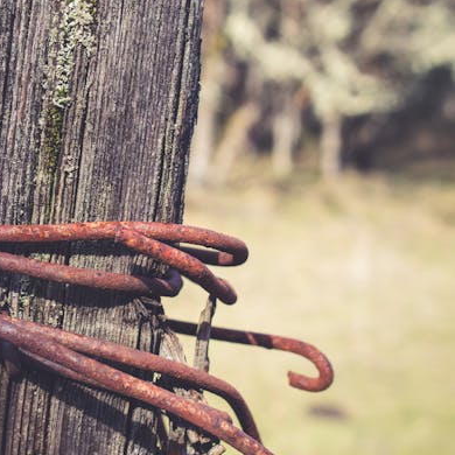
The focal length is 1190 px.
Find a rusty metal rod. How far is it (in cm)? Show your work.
Location: (272, 344)
Edge pixels: (169, 319), (333, 373)
Size in pixels = √((333 − 169)² + (373 − 319)²) = 173 px
Real size ≈ 6.0 cm
Distance from the camera = focal length × real size / size in pixels = 1190 × 6.0 / 173 = 41.3 cm
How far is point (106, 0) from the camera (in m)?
0.368
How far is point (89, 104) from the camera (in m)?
0.373
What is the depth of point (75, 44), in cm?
37.0
